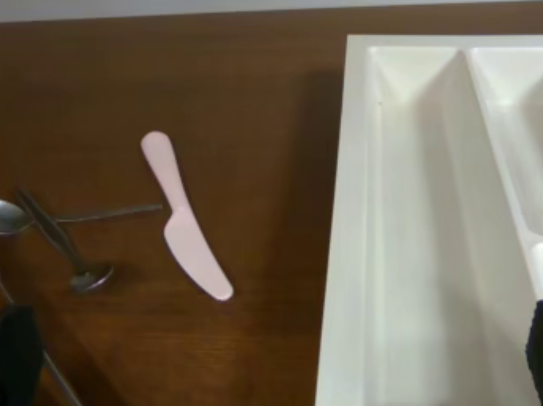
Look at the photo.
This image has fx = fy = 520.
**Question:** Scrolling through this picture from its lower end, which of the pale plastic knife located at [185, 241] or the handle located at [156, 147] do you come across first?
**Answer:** the pale plastic knife

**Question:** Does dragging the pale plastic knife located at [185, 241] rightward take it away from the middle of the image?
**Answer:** no

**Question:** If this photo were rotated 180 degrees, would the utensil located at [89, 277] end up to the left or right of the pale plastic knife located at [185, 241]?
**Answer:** right

